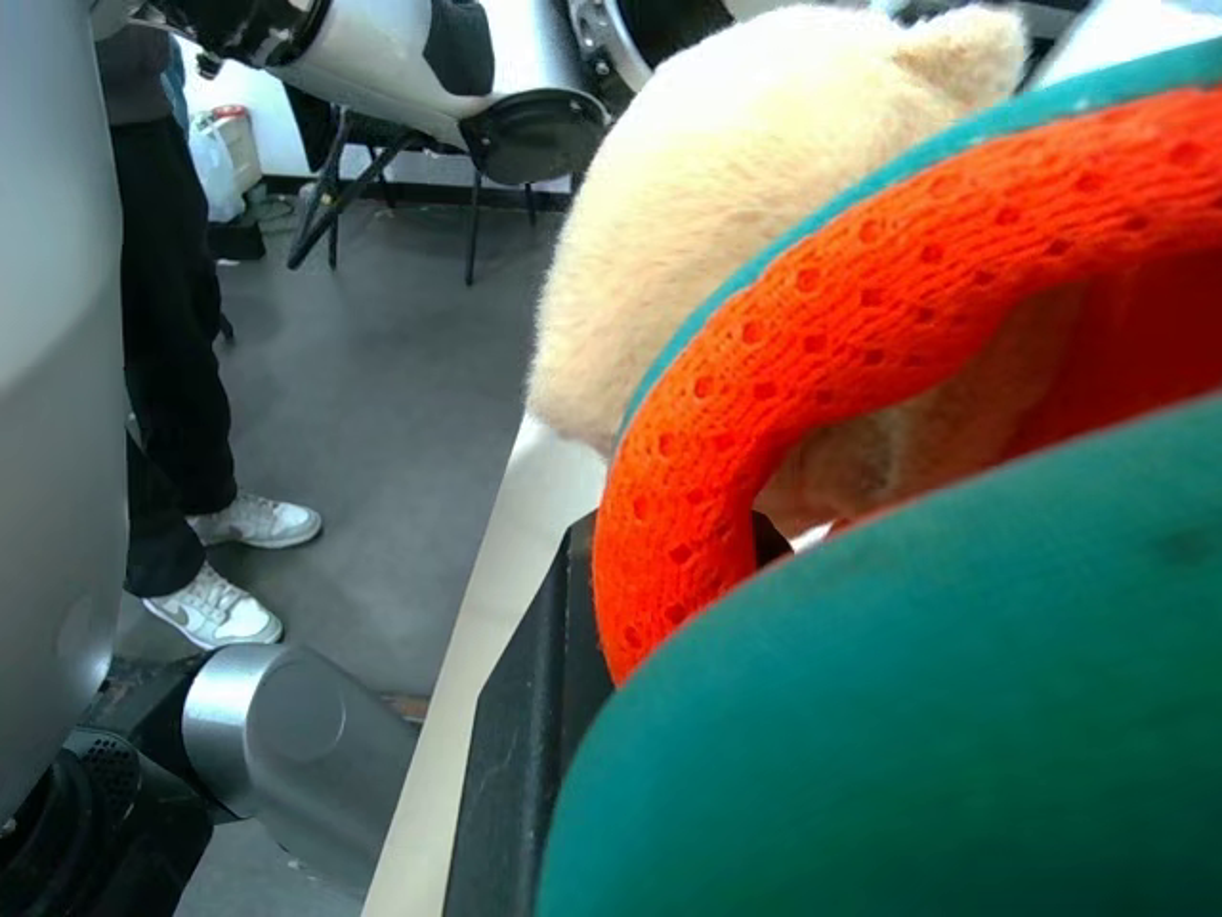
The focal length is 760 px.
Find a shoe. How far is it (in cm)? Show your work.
Position in the image: (214, 612)
Edge pixels: (194, 643), (234, 587)
Apparent span = √((234 − 194)² + (643 − 587)²) = 69 px
True span ≈ 9.4 cm
Distance from the camera = focal length × true span ÷ apparent span = 760 × 9.4 ÷ 69 = 103.5 cm
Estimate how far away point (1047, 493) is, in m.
0.048
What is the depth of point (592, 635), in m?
0.067
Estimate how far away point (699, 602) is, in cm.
6.2
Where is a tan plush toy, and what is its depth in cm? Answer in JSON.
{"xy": [778, 113], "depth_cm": 8.6}
